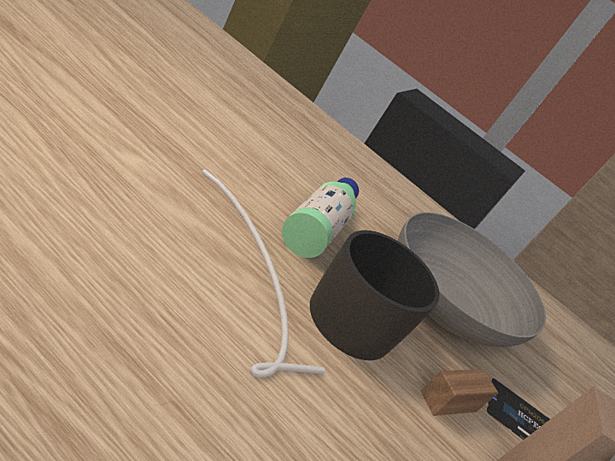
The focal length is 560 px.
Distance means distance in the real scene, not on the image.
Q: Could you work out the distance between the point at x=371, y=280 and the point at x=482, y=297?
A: 18 cm
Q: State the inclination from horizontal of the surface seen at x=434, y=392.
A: 90 degrees
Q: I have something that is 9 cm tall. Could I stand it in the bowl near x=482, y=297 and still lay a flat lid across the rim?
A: No
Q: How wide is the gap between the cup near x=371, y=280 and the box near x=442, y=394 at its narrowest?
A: 4 cm
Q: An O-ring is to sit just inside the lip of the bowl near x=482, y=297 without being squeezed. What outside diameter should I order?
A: 18 cm
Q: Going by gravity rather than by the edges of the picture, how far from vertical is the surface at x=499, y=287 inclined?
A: 41 degrees
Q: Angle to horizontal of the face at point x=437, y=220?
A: 82 degrees
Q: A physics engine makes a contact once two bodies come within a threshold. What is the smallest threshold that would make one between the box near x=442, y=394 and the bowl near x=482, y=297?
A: 4 cm
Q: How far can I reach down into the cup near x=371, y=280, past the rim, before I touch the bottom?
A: 7 cm
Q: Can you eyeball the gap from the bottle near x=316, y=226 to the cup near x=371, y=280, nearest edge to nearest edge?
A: 2 cm
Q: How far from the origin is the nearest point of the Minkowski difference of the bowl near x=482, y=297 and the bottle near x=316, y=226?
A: 6 cm
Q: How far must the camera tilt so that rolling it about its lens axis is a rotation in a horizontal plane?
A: 58 degrees
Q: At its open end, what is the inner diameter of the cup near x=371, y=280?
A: 9 cm
